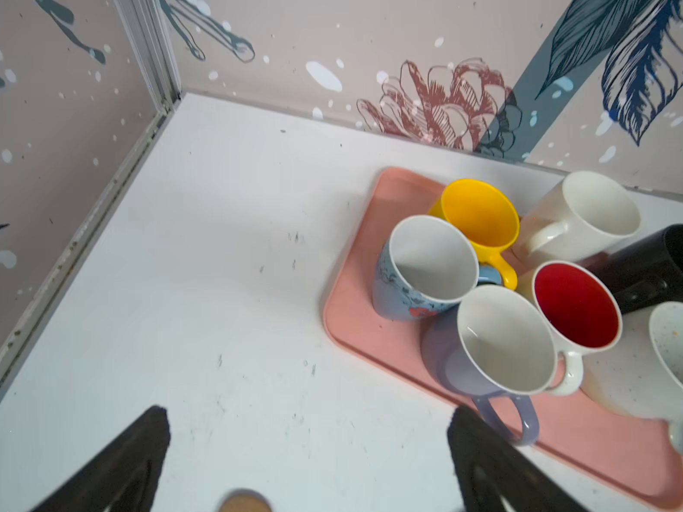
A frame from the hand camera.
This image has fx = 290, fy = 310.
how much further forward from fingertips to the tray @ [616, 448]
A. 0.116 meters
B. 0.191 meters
A
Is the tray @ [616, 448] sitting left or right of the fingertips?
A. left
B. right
B
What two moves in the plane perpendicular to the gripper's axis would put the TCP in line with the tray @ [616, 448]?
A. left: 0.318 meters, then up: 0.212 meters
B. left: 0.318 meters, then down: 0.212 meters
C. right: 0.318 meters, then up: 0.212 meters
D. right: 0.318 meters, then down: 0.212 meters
D
